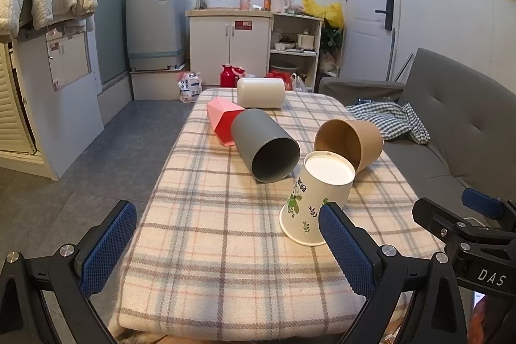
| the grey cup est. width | 6.6 cm |
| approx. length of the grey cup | 11.0 cm |
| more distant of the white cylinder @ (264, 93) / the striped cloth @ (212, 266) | The white cylinder |
